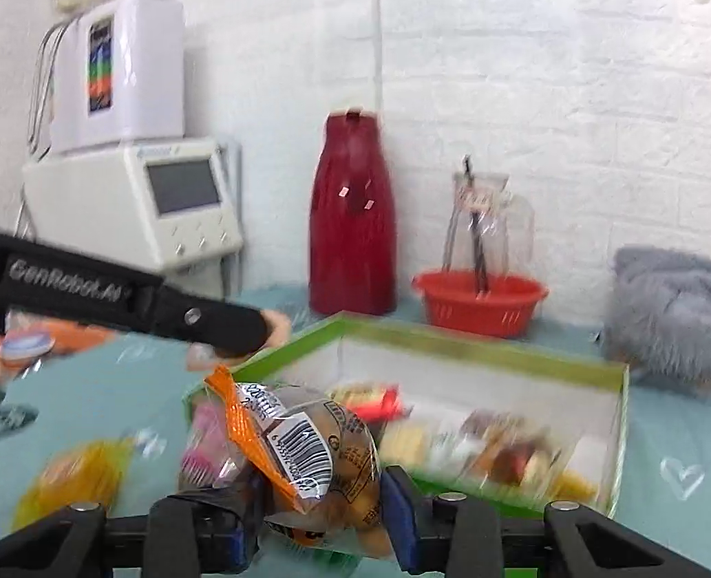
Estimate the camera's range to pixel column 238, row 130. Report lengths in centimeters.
93 centimeters.

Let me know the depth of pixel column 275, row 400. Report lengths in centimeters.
14 centimeters.

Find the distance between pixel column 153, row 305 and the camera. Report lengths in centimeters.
13 centimeters.

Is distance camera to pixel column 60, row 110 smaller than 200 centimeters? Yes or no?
Yes.

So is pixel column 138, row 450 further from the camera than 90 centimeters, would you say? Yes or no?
No.

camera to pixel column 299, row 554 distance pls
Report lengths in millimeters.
271 millimeters.

